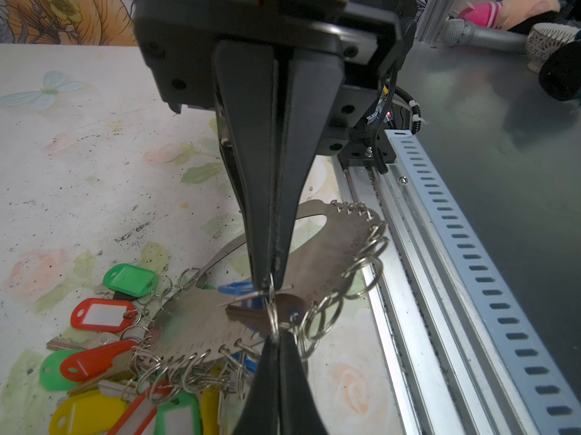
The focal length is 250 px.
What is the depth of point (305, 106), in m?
0.084
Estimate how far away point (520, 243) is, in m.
0.247
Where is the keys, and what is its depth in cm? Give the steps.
Pixel: (98, 313)
Edge pixels: (72, 313), (136, 318)
Size in pixels = √((136 − 72)² + (318 − 313)²) = 64 px
Real size ≈ 4.6 cm
Depth = focal length × real size ÷ size in pixels = 250 × 4.6 ÷ 64 = 18.0 cm
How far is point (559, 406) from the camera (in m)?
0.169
